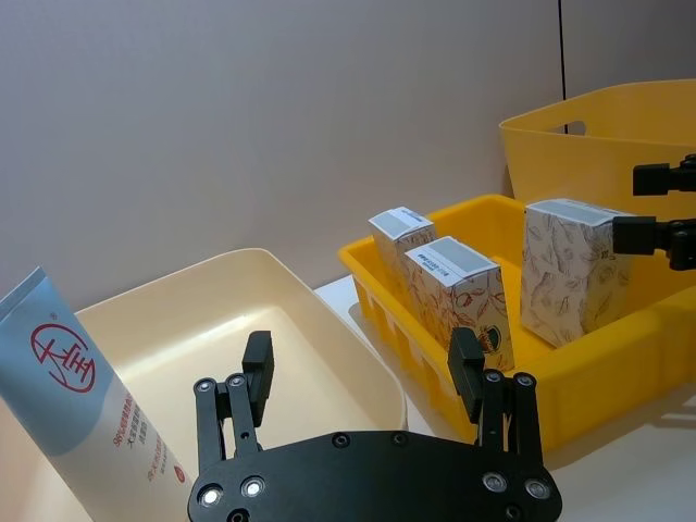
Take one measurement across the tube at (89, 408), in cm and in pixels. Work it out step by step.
Physical size ≈ 5.0 cm
Opposite edges: (37, 446), (123, 385)
Size in the image = √((123 − 37)² + (446 − 385)²) = 105 px
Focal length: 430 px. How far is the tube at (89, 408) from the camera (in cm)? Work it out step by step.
Depth = focal length × physical size / size in the image = 430 × 5.0 / 105 = 20.5 cm
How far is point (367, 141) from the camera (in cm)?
48.1
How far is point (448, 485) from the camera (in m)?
0.111
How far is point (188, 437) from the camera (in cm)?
33.8
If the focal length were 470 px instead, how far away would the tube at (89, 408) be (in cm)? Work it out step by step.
Depth = focal length × physical size / size in the image = 470 × 5.0 / 105 = 22.4 cm
